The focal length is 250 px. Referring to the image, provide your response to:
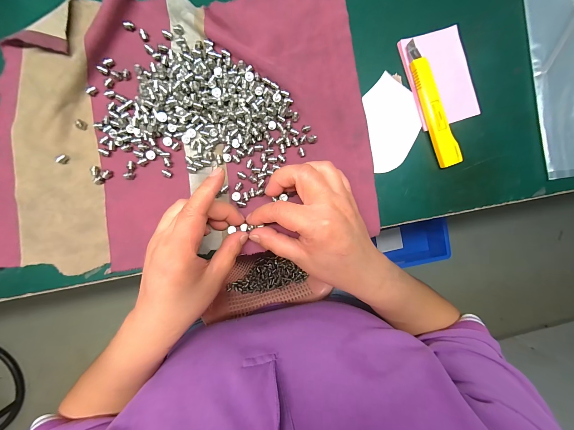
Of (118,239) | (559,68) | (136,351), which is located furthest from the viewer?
(559,68)

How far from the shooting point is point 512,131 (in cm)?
27.3

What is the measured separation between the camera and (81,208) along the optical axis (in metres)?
0.237

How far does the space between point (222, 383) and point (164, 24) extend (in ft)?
1.077

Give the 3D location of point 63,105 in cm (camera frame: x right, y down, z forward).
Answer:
(-20.1, -9.9, 22.6)

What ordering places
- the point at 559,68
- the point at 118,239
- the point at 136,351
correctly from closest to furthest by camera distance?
the point at 136,351 < the point at 118,239 < the point at 559,68

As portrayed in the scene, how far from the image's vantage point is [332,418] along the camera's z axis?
0.187 metres

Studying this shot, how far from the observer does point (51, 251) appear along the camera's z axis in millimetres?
236

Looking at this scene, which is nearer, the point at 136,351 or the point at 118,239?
the point at 136,351

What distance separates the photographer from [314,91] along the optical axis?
0.824ft

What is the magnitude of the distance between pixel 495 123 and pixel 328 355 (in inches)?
11.87

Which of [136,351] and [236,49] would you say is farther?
[236,49]

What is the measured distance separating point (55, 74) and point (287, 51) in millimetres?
211

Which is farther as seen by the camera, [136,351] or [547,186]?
[547,186]

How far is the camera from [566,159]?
0.275 meters

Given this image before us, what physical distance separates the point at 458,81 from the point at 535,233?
1441 mm

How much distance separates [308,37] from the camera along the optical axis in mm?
253

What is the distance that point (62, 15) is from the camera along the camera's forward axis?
223 millimetres

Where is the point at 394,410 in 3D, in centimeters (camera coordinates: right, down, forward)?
(8.0, 14.7, 18.8)

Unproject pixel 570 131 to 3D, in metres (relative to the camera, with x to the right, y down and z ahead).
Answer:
(0.310, -0.091, 0.275)

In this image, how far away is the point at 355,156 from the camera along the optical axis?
0.838 ft

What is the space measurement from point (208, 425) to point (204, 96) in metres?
0.273

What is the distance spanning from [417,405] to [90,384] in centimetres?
29.8
